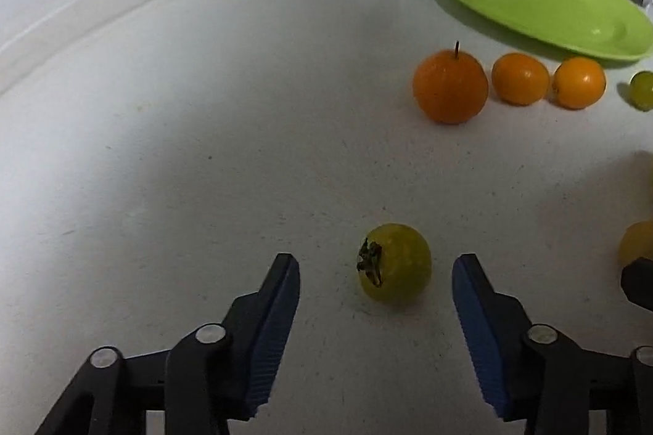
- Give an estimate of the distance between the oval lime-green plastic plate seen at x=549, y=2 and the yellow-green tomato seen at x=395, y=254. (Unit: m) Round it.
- roughly 0.31 meters
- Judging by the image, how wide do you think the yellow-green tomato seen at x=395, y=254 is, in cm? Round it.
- roughly 3 centimeters
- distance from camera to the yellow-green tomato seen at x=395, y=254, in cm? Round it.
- roughly 13 centimeters
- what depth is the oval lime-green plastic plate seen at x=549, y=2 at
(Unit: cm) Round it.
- roughly 32 centimeters
